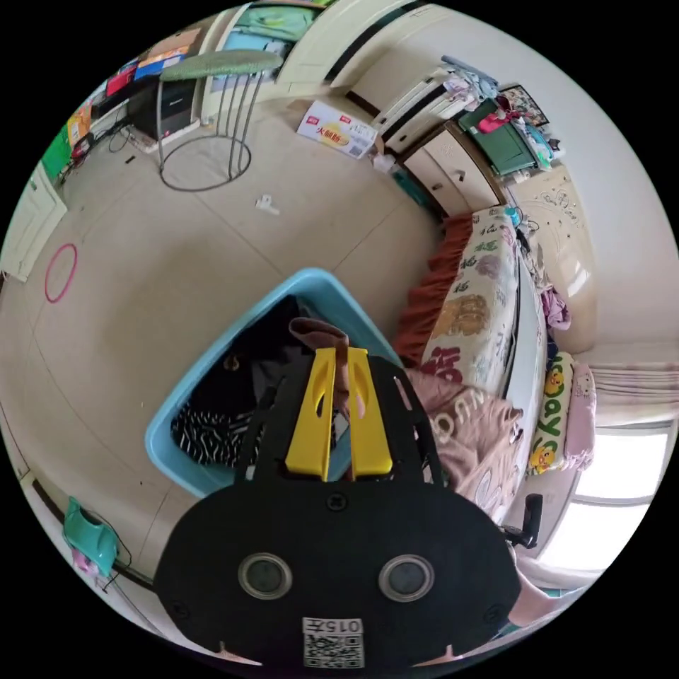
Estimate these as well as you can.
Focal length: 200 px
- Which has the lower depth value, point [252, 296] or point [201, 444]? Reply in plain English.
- Going with point [201, 444].
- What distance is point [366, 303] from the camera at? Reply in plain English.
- About 747 mm from the camera.
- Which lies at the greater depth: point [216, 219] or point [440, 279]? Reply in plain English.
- The farther one is point [440, 279].
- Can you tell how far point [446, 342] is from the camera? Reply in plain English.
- It's roughly 470 mm from the lens.
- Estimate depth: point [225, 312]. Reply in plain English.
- About 524 mm.
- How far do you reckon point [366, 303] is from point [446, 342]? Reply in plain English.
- I get 363 mm.
